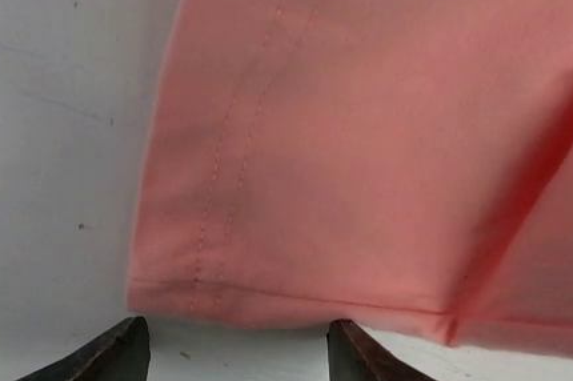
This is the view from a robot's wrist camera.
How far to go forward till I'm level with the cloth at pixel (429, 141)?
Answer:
Approx. 0.027 m
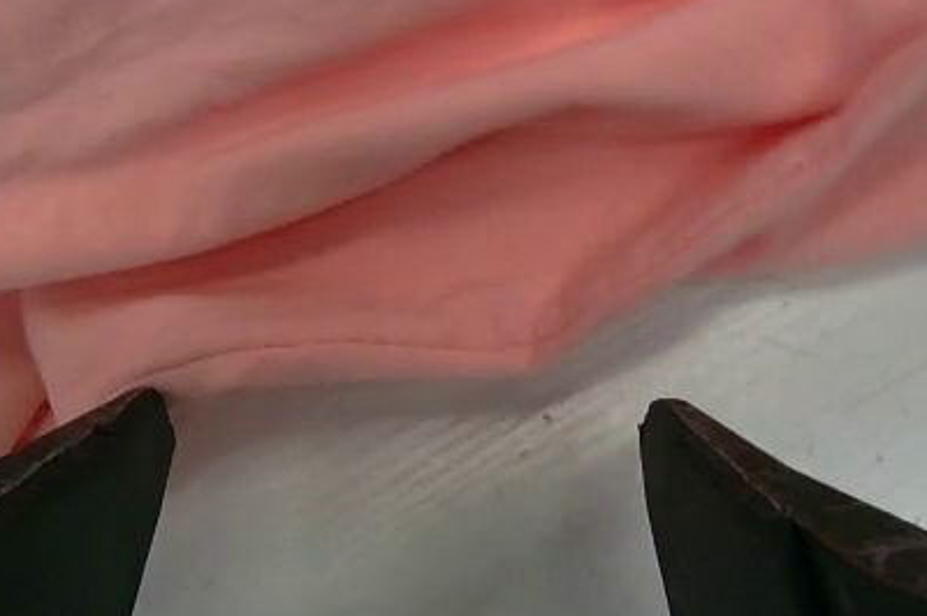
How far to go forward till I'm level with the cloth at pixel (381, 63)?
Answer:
Approx. 0.038 m
